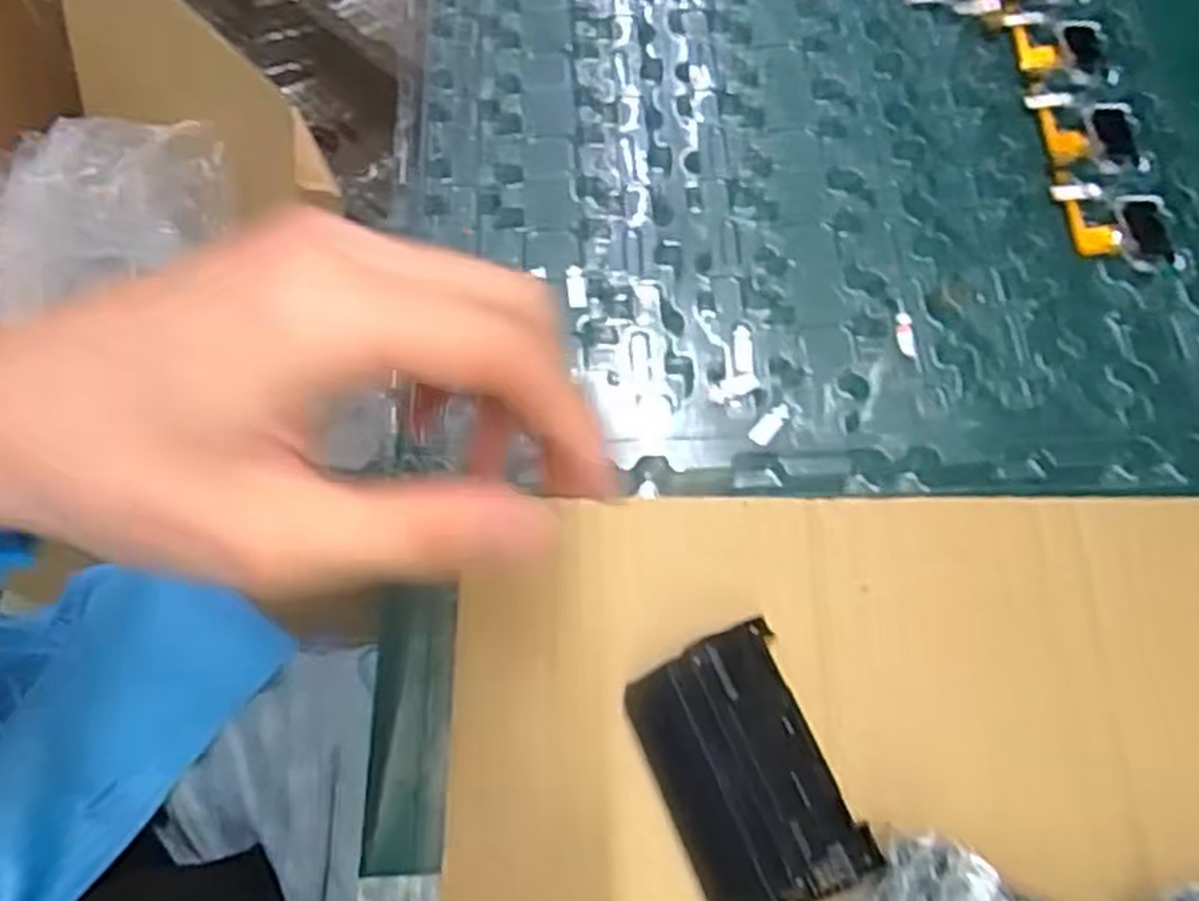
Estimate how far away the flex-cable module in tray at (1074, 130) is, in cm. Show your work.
Edge pixels: (1024, 97), (1139, 163)
True span ≈ 5.1 cm
Apparent span = √((1139 - 1024)² + (163 - 97)²) = 133 px
Focal length ≈ 940 px
Distance = focal length · true span / apparent span = 940 · 5.1 / 133 = 36.0 cm
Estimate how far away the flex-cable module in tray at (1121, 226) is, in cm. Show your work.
Edge pixels: (1054, 173), (1183, 268)
True span ≈ 6.0 cm
Apparent span = √((1183 - 1054)² + (268 - 173)²) = 160 px
Distance = focal length · true span / apparent span = 940 · 6.0 / 160 = 35.2 cm
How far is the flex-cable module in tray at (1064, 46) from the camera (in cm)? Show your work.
Edge pixels: (1009, 36), (1105, 41)
True span ≈ 3.9 cm
Apparent span = √((1105 - 1009)² + (41 - 36)²) = 96 px
Distance = focal length · true span / apparent span = 940 · 3.9 / 96 = 38.2 cm
